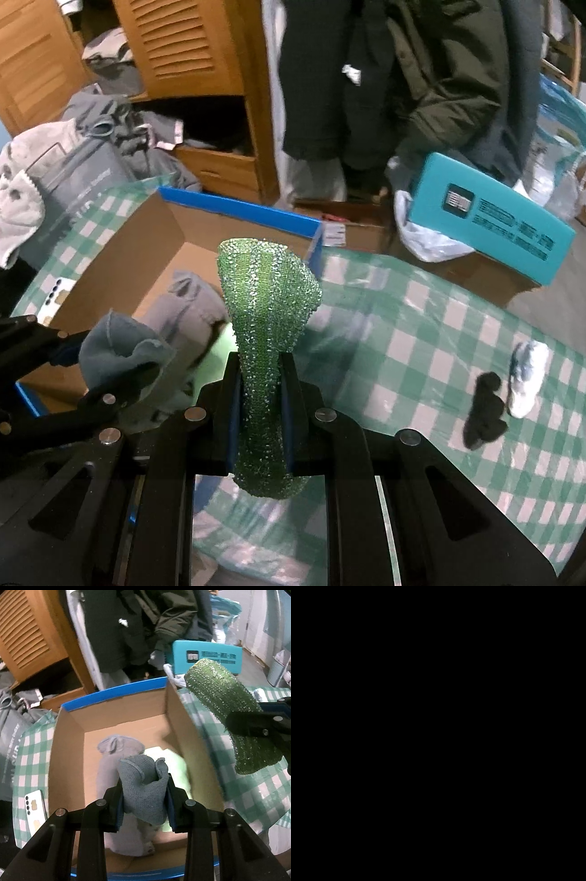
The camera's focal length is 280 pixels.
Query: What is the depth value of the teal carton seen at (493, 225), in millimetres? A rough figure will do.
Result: 383
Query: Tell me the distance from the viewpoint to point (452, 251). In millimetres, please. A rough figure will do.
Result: 433
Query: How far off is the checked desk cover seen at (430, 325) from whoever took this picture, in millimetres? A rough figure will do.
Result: 308
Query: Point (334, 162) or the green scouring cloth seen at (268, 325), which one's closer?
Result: green scouring cloth seen at (268, 325)
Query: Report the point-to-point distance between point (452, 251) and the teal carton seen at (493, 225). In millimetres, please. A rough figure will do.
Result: 93
